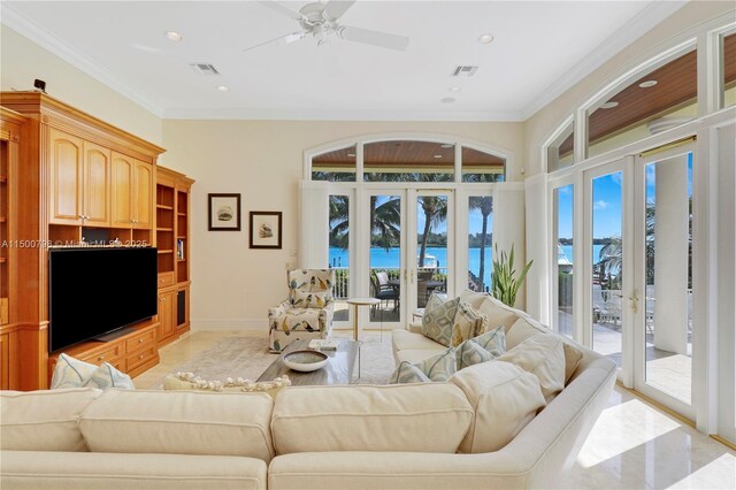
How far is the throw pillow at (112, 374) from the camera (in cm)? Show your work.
Opposite edges: (83, 385), (134, 386)
Physical size ≈ 19.4 cm
Apparent size = √((134 − 83)² + (386 − 385)²) = 51 px
Focal length ≈ 370 px
Depth = focal length × physical size ÷ apparent size = 370 × 19.4 ÷ 51 = 140.7 cm
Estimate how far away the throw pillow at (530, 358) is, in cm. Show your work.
Opposite edges: (511, 348), (562, 390)
Physical size ≈ 28.4 cm
Apparent size = √((562 − 511)² + (390 − 348)²) = 66 px
Depth = focal length × physical size ÷ apparent size = 370 × 28.4 ÷ 66 = 159.2 cm
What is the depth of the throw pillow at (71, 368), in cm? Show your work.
Opposite edges: (53, 369), (97, 369)
Physical size ≈ 16.6 cm
Apparent size = 97 − 53 = 44 px
Depth = focal length × physical size ÷ apparent size = 370 × 16.6 ÷ 44 = 139.6 cm
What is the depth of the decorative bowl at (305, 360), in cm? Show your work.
Opposite edges: (281, 360), (328, 360)
Physical size ≈ 34.7 cm
Apparent size = 328 − 281 = 47 px
Depth = focal length × physical size ÷ apparent size = 370 × 34.7 ÷ 47 = 273.2 cm
